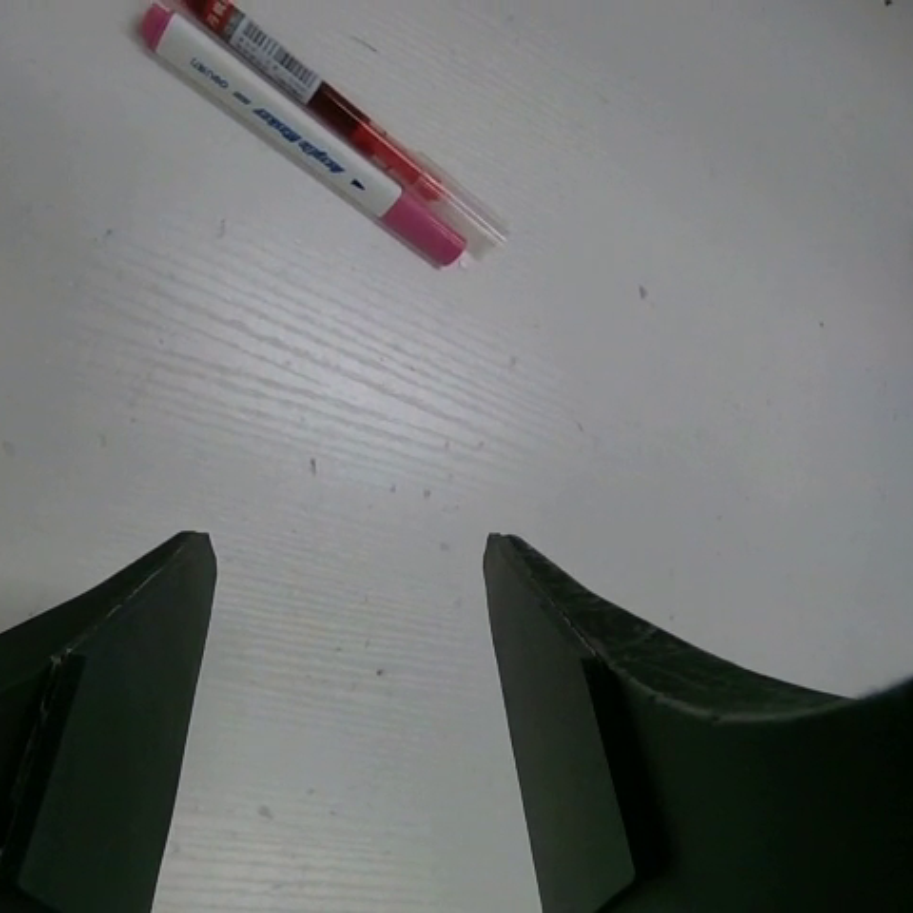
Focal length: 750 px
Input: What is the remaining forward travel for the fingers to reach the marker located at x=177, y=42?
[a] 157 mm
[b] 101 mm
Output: a
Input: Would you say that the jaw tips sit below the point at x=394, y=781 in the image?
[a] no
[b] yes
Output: a
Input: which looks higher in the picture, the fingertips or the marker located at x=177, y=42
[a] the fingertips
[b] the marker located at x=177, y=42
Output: b
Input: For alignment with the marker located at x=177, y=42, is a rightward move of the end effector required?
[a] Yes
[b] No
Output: b
